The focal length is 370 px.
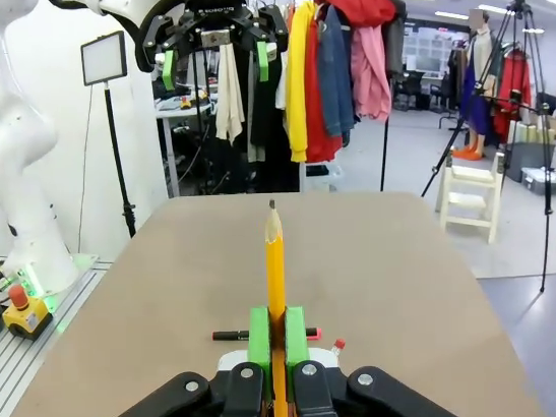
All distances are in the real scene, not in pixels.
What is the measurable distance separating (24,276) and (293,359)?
797 millimetres

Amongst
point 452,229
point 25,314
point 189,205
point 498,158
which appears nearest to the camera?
point 25,314

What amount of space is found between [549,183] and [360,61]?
4.365 ft

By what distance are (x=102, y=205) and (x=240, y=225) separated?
102.1 cm

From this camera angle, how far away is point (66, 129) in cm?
134.5

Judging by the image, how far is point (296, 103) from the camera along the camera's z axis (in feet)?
5.611

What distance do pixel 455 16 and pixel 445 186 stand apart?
14.055ft

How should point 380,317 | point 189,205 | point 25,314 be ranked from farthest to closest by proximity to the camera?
point 189,205 → point 25,314 → point 380,317

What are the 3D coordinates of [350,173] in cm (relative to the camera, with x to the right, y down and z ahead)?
(69.5, -34.1, 350.7)

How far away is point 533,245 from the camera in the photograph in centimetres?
226.3

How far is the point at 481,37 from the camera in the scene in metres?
3.508

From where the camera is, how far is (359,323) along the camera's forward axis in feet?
1.468

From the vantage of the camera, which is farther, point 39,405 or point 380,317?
point 380,317

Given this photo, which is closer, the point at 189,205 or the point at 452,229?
the point at 189,205

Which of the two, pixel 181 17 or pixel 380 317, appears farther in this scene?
pixel 380 317

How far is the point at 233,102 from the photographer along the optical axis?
183.8 centimetres

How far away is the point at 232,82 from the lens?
71.55 inches

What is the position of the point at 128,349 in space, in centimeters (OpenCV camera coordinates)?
(-18.9, 17.7, 41.8)

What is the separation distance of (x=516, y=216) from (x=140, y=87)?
296.9 centimetres

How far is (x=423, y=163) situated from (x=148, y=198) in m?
3.021

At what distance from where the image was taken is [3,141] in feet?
1.875

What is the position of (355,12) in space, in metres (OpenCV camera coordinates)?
(0.380, -0.965, 1.618)

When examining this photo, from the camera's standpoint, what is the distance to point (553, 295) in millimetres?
1756
